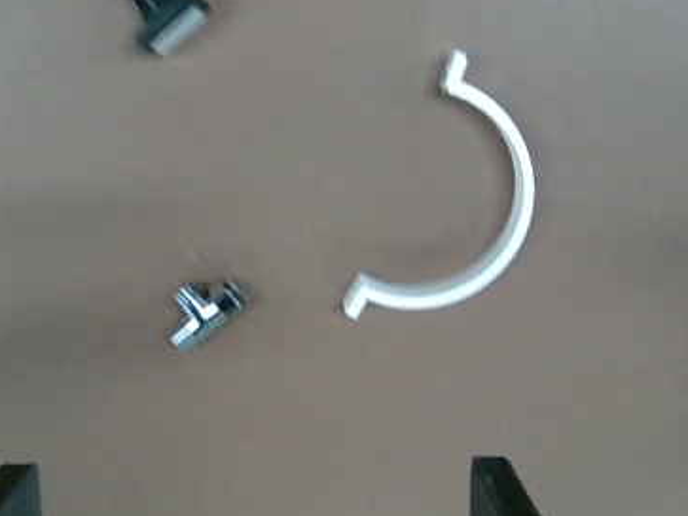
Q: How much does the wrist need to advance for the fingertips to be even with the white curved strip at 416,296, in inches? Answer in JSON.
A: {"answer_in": 14}
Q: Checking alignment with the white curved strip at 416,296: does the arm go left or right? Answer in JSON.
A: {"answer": "right"}
